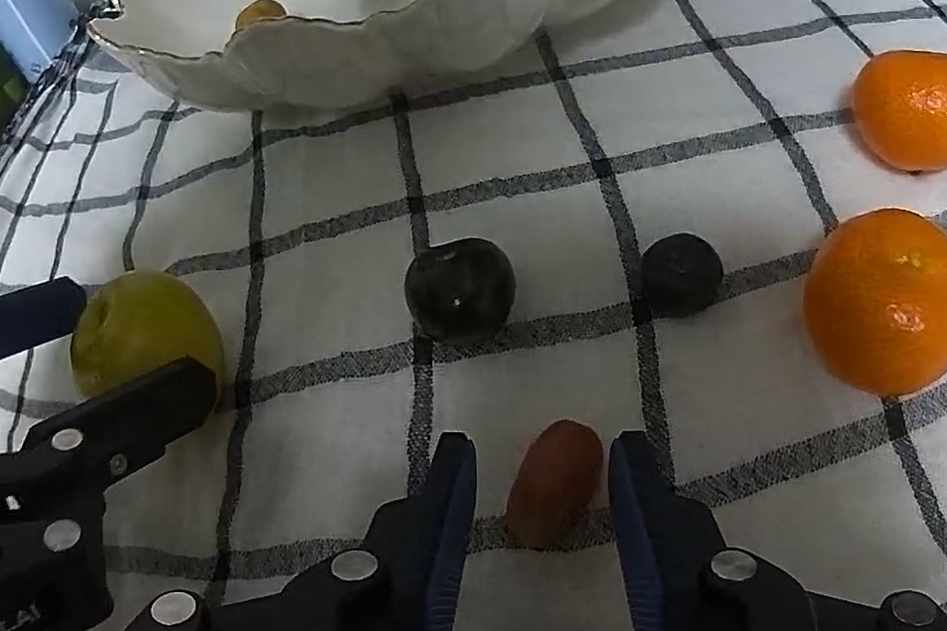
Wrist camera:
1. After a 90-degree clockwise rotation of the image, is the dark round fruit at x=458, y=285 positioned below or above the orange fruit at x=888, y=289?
above
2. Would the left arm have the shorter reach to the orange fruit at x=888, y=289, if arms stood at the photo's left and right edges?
no
